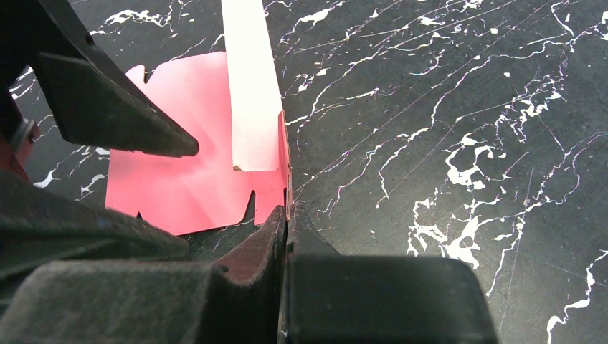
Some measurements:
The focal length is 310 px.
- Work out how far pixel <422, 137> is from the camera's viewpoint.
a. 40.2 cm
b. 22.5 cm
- b. 22.5 cm
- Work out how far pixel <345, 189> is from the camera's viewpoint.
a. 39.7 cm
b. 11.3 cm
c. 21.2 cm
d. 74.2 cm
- c. 21.2 cm
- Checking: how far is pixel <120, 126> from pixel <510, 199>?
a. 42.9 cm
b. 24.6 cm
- b. 24.6 cm
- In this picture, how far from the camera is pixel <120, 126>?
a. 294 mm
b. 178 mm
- b. 178 mm
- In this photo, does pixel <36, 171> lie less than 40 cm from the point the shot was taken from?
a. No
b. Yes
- b. Yes
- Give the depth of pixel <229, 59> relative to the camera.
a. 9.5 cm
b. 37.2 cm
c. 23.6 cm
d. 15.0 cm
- d. 15.0 cm
